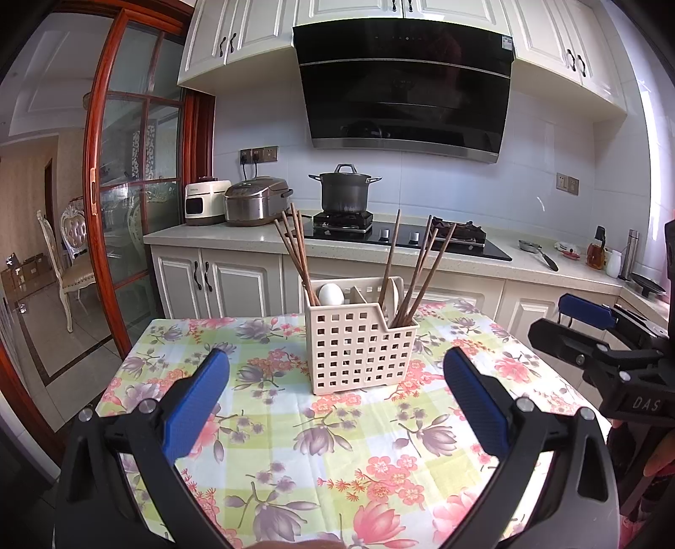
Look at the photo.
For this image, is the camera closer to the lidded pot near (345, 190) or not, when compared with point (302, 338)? No
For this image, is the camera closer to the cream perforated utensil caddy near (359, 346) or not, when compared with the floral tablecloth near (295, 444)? No
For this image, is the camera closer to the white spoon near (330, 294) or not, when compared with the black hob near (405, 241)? Yes
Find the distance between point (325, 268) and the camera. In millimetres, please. About 838 mm
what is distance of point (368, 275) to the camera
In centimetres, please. About 80.8 cm
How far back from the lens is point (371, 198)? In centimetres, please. About 127.6 cm
